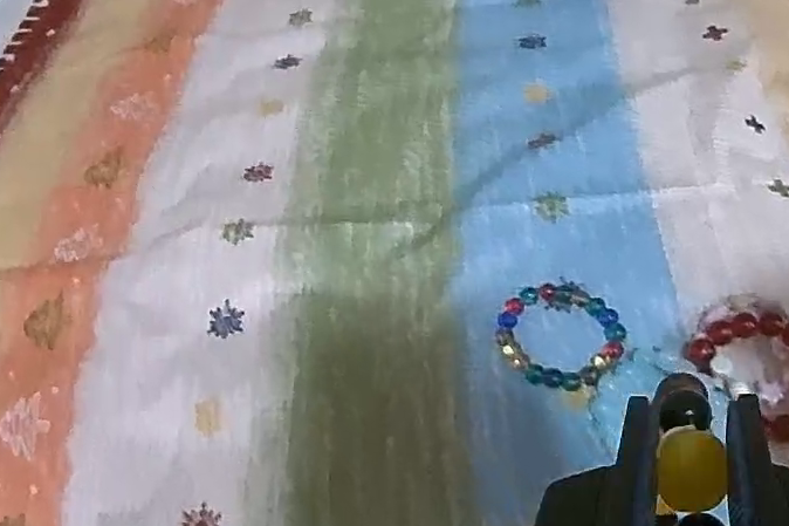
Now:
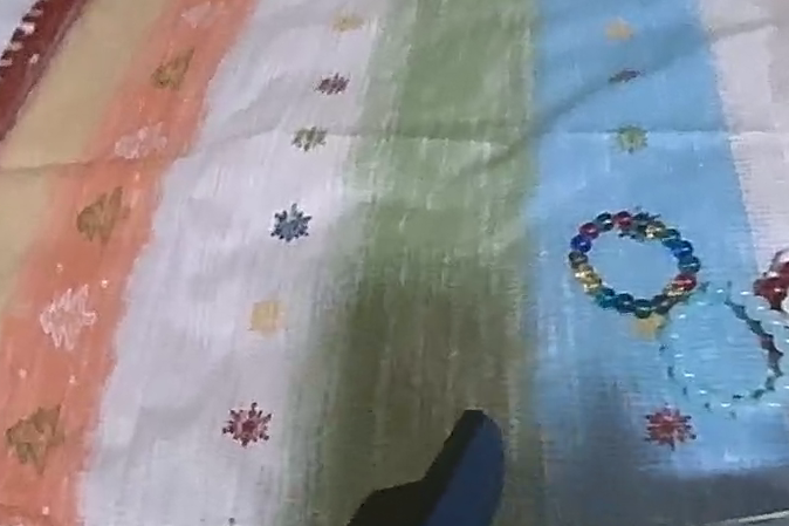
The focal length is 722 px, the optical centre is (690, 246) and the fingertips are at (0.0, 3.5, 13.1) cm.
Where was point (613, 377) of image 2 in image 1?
[547, 455]
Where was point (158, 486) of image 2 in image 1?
out of view
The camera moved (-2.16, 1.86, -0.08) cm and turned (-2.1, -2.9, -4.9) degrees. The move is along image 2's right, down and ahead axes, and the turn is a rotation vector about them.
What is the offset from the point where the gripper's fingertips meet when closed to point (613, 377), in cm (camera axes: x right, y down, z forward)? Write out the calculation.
Match in image 1: (547, 455)
Lens distortion: too large to triangulate
Depth by eye ≈ 32.0 cm
Right of the camera = (x − centre x) × depth ÷ focal length = (613 − 690) × 32.0 ÷ 722 = -3.4 cm
Down from the camera = (y − centre y) × depth ÷ focal length = (377 − 246) × 32.0 ÷ 722 = 5.8 cm
From the fingertips = (right, down, depth) − fingertips = (-3.4, 5.8, 32.0) − (0.0, 3.5, 13.1) = (-3.4, 2.3, 18.9) cm
Between the fingers? no
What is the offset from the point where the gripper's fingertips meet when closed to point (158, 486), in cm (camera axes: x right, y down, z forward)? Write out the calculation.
Match in image 1: out of view, so can't triangulate
Depth by eye ≈ 23.6 cm
Right of the camera ≈ -23.0 cm
Down from the camera ≈ 10.4 cm
From the fingertips = (right, down, depth) − fingertips = (-23.0, 10.4, 23.6) − (0.0, 3.5, 13.1) = (-23.0, 6.9, 10.5) cm
Between the fingers? no
